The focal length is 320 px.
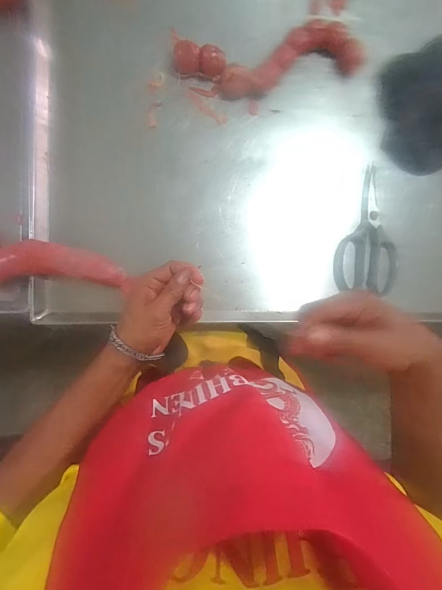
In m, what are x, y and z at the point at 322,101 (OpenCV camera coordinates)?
(0.159, -0.302, 0.513)

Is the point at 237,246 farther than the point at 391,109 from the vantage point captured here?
No

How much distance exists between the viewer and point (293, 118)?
1.656 feet

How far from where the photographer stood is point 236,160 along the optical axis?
48.1 centimetres

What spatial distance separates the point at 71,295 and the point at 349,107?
51.6 cm

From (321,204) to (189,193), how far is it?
8.28 inches

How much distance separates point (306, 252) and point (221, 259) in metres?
0.137

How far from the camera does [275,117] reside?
1.631 ft

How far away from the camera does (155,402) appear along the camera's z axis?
27.6cm

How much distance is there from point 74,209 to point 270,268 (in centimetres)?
28.6

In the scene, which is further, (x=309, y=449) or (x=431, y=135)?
(x=431, y=135)

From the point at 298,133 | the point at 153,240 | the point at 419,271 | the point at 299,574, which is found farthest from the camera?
the point at 419,271

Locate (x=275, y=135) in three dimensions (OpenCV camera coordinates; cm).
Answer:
(8.3, -24.2, 49.8)

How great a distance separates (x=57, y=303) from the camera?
427 millimetres

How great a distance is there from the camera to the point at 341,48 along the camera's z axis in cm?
50.0

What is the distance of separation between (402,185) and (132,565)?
611 mm

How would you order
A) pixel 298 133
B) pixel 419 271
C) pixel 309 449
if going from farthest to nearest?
pixel 419 271 > pixel 298 133 > pixel 309 449

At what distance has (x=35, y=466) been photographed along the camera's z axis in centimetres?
30.0

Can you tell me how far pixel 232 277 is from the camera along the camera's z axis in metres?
0.474

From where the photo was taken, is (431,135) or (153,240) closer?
(153,240)

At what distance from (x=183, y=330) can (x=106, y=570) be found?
23.2 cm

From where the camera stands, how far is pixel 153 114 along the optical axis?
45.3 cm

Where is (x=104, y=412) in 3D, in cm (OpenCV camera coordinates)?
(-12.3, 12.4, 33.5)
